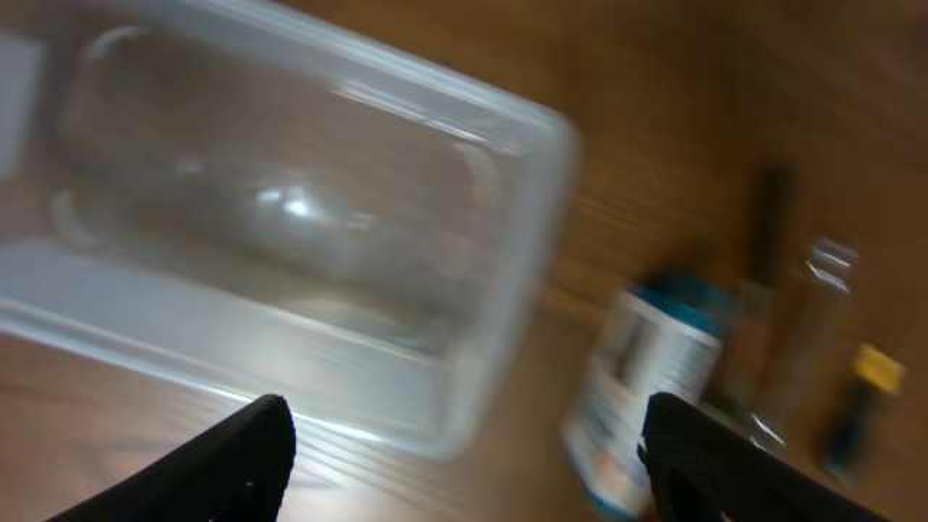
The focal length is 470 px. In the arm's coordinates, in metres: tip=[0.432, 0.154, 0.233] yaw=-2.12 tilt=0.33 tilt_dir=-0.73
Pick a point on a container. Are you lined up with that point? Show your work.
Container: pixel (282, 193)
Spot straight below the gripper: (440, 272)
Offset right in the image ≈ -0.108 m
Offset up in the image ≈ 0.054 m
Image right, in the arm's axes = (cos(yaw), sin(yaw)) = (cos(-2.12), sin(-2.12)) = (-0.522, -0.853)
Image up, in the arm's axes = (-sin(yaw), cos(yaw)) = (0.853, -0.522)
Move = offset right * image right + offset up * image up = -0.108 * (-0.522, -0.853) + 0.054 * (0.853, -0.522) = (0.102, 0.064) m
Target = tip + move = (0.432, 0.154) + (0.102, 0.064) = (0.534, 0.218) m
Length of the move = sqrt(0.102^2 + 0.064^2) = 0.120 m
Lined up (within 0.02 m)? 0.120 >= 0.02, so no
